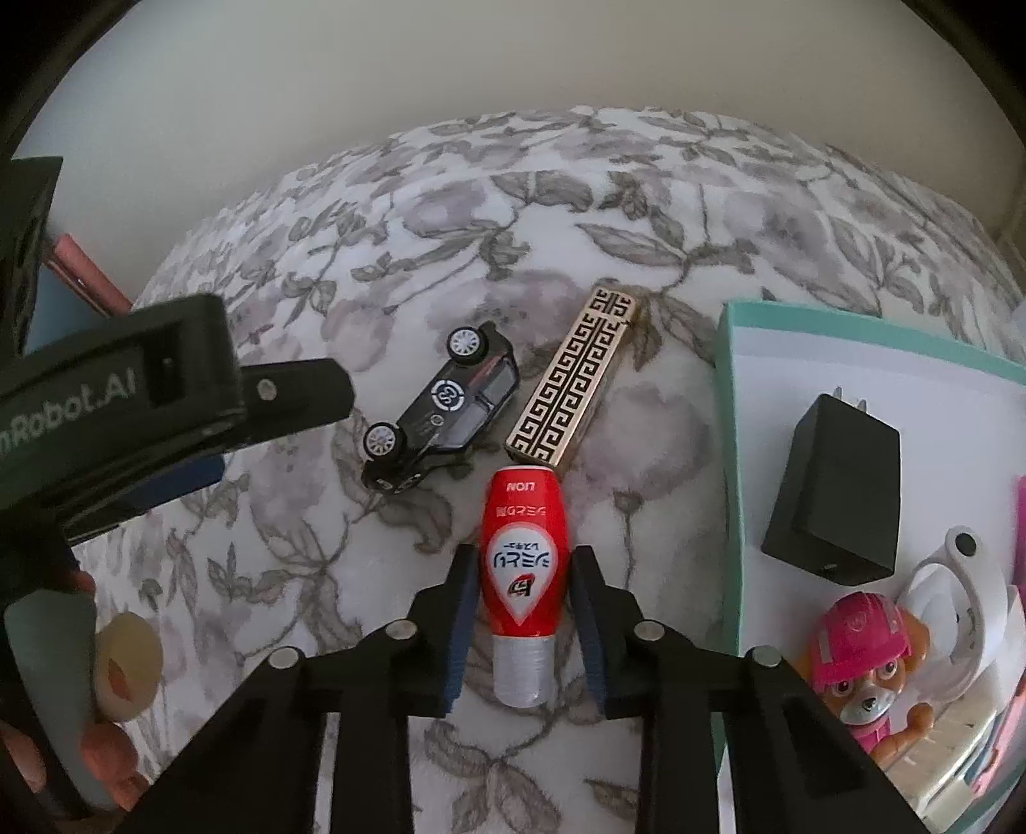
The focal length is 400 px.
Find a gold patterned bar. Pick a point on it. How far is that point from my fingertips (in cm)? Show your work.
Where the fingertips would meet: pixel (523, 560), depth: about 12.9 cm
Gold patterned bar: pixel (571, 375), depth: about 13.8 cm
Forward = object depth - fingertip depth = 13.8 - 12.9 = 0.9 cm
Right of the fingertips: about 1.7 cm
Down from the fingertips: about -6.4 cm
Straight-line distance = sqrt(forward^2 + right^2 + down^2) = sqrt(0.9^2 + 1.7^2 + (-6.4)^2) = 6.7 cm
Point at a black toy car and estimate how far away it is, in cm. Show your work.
Pixel: (442, 410)
Edges: (375, 490), (506, 338)
Span in the image = sqrt((506 - 375)^2 + (490 - 338)^2) = 201 px
Physical span: about 7.0 cm
Depth = focal length * physical span / span in the image = 400 * 7.0 / 201 = 13.9 cm
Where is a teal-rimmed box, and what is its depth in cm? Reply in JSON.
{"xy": [731, 417], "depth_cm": 10.9}
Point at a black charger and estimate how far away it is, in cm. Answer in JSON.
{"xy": [830, 487], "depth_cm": 8.7}
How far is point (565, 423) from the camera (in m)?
0.133
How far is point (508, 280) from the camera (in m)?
0.181
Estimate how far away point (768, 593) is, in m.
0.105
